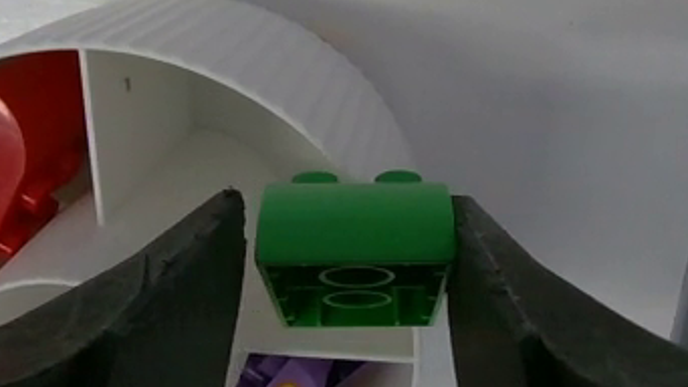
Reading the picture downward from its upper edge, which comes last, the white cup at (x=293, y=67) or the green lego at (x=354, y=250)?
The green lego.
If a cord tied at the lens exactly reached the green lego at (x=354, y=250), would it be too short for the white cup at (x=293, y=67)?
Yes.
